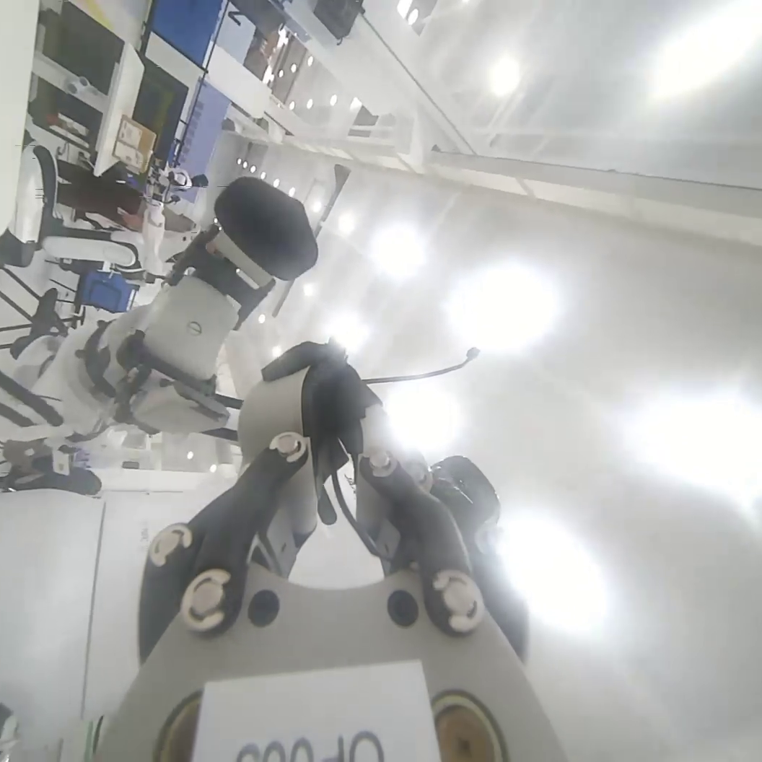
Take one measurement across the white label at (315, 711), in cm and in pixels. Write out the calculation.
Real size ≈ 3.5 cm
Opposite edges: (200, 711), (431, 711)
Apparent size = 431 - 200 = 231 px
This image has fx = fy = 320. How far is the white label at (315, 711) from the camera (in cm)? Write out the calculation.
Depth = focal length * real size / apparent size = 320 * 3.5 / 231 = 4.8 cm
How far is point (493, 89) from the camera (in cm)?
423.7
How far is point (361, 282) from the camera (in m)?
5.68
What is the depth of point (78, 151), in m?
2.42
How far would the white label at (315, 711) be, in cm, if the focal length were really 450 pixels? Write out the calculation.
Depth = focal length * real size / apparent size = 450 * 3.5 / 231 = 6.8 cm
